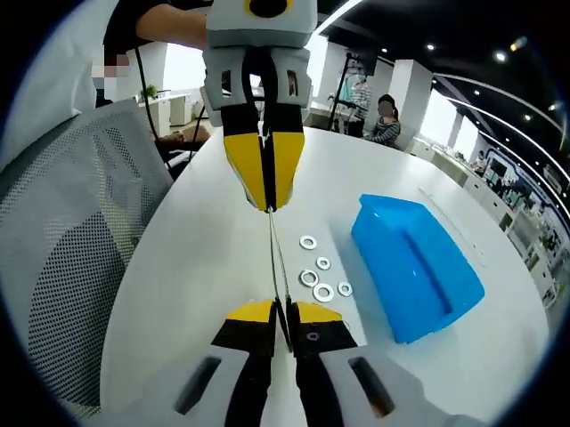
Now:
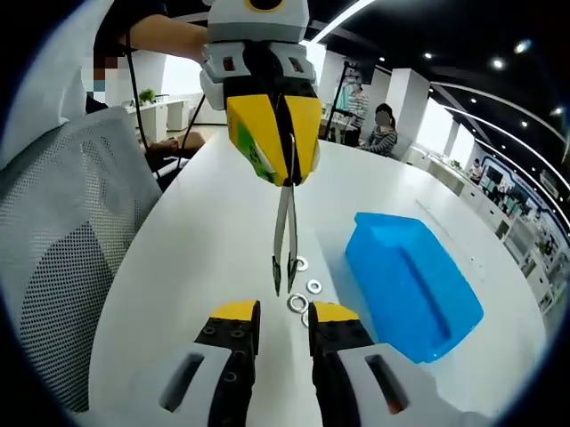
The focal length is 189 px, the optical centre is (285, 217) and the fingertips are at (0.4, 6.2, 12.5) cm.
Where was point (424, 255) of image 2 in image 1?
[426, 237]
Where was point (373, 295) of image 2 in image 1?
[379, 272]
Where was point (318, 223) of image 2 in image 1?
[324, 206]
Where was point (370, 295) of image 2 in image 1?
[376, 272]
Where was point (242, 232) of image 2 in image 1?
[253, 217]
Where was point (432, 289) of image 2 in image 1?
[434, 268]
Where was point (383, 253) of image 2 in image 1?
[387, 234]
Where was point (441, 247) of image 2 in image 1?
[443, 230]
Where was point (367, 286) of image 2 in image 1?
[373, 263]
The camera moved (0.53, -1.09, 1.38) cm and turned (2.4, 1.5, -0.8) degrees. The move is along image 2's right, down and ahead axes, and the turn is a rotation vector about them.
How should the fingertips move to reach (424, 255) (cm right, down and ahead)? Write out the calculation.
Match in image 1: (426, 237)
Lens distortion: too large to triangulate
Estimated depth ≈ 19.7 cm
Right of the camera ≈ 18.4 cm
Down from the camera ≈ 5.1 cm
From the fingertips = (right, down, depth) - fingertips = (18.4, 5.1, 19.7) - (0.4, 6.2, 12.5) = (18.0, -1.1, 7.2) cm
Between the fingers? no
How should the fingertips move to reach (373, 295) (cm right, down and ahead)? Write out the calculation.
Match in image 1: (379, 272)
Lens distortion: too large to triangulate
Estimated depth ≈ 15.2 cm
Right of the camera ≈ 8.2 cm
Down from the camera ≈ 7.4 cm
From the fingertips = (right, down, depth) - fingertips = (8.2, 7.4, 15.2) - (0.4, 6.2, 12.5) = (7.8, 1.2, 2.7) cm
Between the fingers? no
